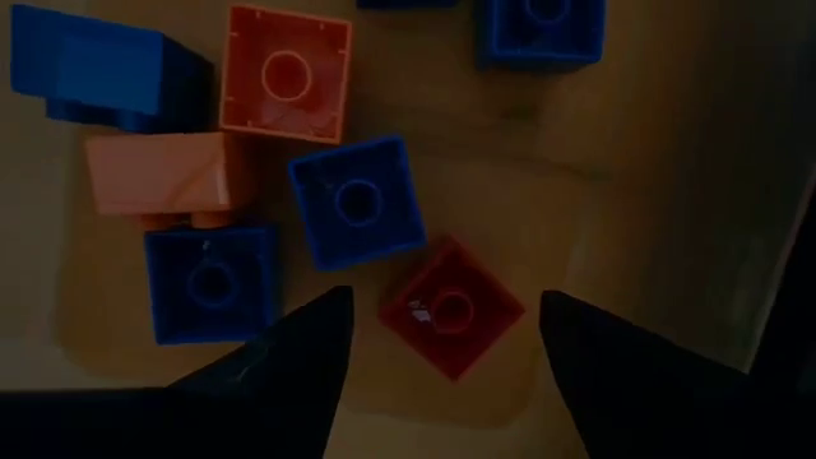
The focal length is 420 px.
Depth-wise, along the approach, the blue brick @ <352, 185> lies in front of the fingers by 13 millimeters.
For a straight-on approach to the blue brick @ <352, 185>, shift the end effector 26 millimeters to the left and 28 millimeters up.
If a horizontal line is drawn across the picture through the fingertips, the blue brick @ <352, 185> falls above it.
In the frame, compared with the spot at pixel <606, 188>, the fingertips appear lower.
